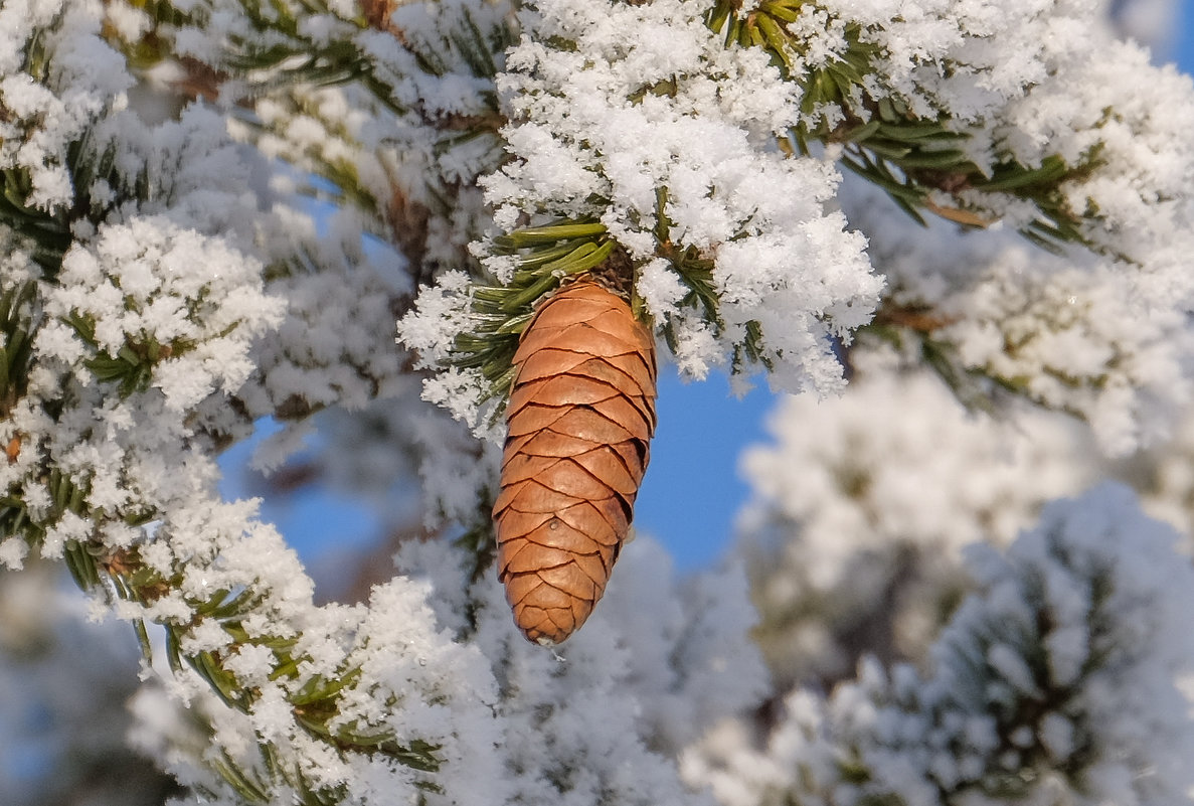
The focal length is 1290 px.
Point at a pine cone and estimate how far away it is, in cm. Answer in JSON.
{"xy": [572, 455], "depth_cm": 27.9}
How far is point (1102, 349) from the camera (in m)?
0.40
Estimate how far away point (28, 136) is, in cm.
30.7
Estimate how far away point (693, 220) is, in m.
0.27
